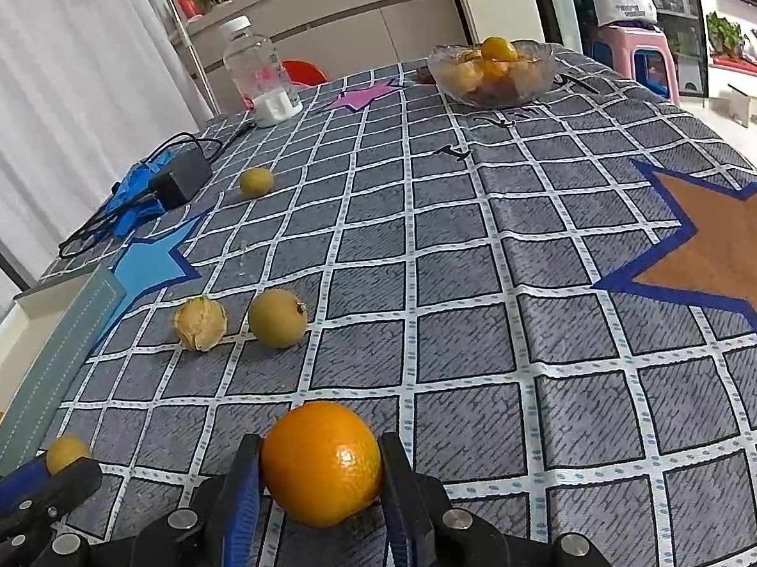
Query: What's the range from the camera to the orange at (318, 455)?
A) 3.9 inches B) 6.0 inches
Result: A)
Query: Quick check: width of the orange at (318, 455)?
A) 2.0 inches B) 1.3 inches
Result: B)
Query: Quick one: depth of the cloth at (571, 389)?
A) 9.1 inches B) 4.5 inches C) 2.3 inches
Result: B)
